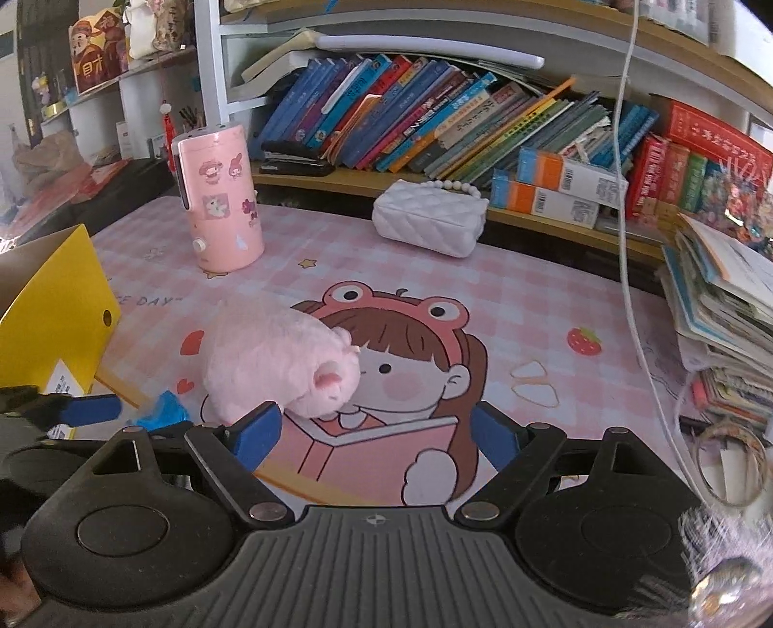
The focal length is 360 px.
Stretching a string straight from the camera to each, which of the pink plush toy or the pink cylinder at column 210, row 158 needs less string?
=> The pink plush toy.
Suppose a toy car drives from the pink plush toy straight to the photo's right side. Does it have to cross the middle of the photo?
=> Yes.
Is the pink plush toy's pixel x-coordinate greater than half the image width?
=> No.
